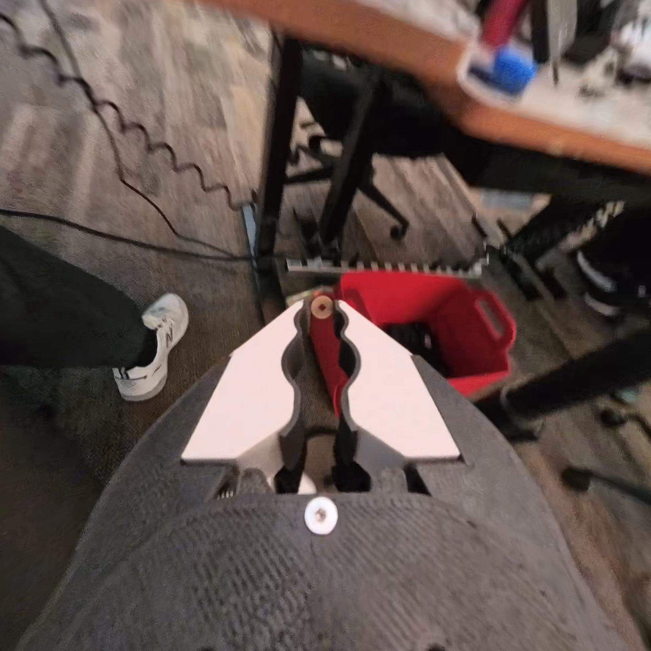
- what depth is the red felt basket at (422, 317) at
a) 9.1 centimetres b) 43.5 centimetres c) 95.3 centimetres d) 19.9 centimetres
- c
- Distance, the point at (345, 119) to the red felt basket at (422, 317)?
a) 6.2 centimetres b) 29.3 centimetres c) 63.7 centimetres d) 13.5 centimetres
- c
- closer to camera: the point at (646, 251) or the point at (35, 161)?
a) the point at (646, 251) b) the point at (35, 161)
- b
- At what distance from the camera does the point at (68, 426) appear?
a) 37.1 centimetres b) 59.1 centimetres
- b
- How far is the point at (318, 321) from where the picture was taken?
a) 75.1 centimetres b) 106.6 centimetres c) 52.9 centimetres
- a
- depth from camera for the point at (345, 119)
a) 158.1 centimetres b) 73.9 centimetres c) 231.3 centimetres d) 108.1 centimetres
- b
